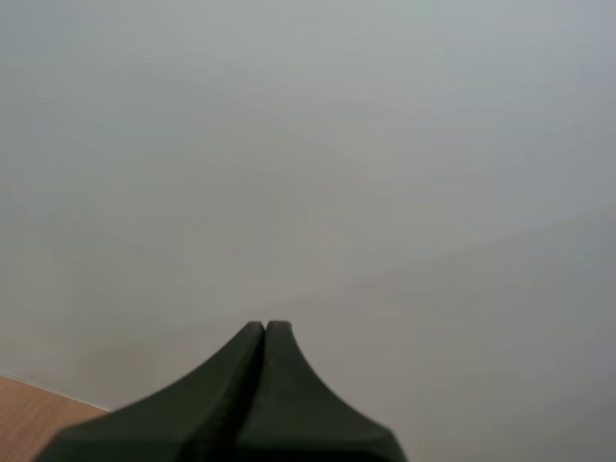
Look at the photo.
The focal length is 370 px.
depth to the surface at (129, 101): 33.2 centimeters.
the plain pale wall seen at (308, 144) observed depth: 32.2 centimeters.
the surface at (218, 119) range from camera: 32.5 centimeters.
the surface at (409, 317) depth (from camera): 37.9 centimeters.
